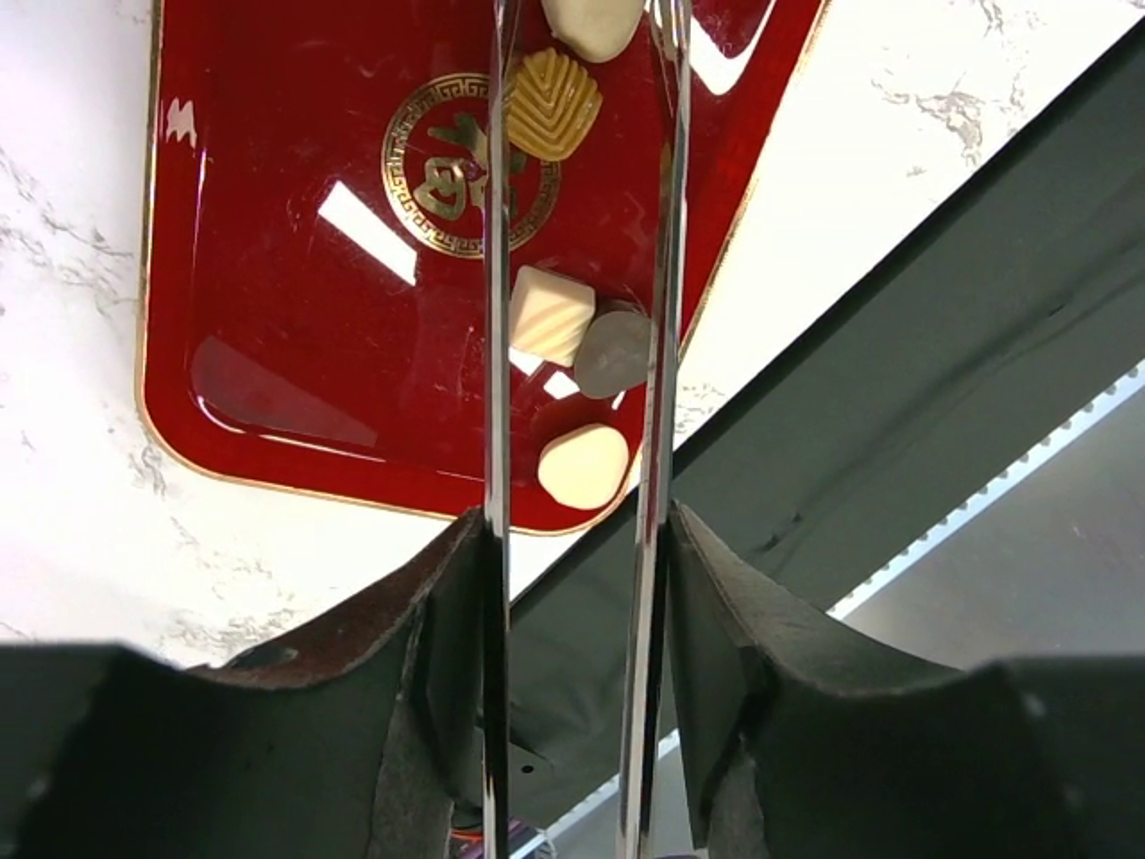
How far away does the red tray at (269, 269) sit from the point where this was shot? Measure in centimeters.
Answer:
22.4 centimeters
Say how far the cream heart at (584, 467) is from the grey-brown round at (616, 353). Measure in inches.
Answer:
1.8 inches
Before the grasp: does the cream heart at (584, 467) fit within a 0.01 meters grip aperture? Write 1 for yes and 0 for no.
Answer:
0
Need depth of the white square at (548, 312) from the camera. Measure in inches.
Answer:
9.0 inches
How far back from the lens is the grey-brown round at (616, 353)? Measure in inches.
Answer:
9.2 inches
